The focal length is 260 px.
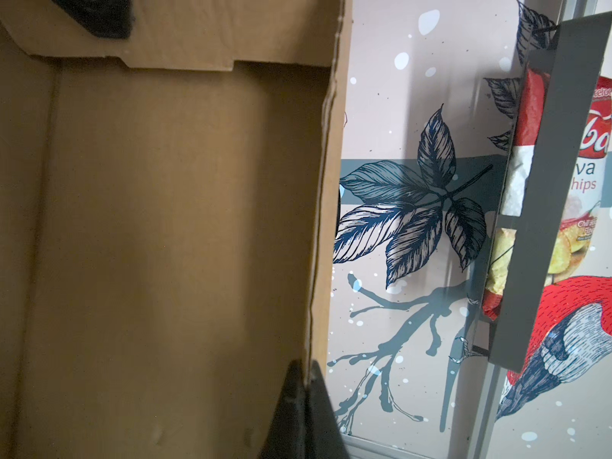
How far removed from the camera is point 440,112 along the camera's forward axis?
440 mm

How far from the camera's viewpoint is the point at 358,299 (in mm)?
572

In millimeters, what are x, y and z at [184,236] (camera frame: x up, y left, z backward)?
(-3, 61, -129)

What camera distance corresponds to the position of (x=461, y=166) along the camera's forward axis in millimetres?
454

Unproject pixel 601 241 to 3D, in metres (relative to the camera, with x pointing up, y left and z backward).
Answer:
(-0.018, -0.489, -0.429)

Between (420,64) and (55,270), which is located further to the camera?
(420,64)

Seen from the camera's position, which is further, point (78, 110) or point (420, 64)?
point (420, 64)

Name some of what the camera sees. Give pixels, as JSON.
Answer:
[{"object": "raised wall", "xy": [326, 222]}]

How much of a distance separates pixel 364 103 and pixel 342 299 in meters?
0.380

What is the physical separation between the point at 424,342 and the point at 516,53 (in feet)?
1.674

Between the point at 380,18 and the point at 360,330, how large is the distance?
1.859 feet

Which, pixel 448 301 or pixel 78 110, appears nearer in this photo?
pixel 78 110

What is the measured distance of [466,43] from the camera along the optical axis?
1.332 feet

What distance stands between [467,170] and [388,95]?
186mm

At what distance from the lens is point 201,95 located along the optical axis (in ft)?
0.410

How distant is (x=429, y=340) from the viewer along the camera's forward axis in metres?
0.552

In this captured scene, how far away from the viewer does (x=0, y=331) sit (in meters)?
0.126

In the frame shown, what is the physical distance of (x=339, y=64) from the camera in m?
0.084
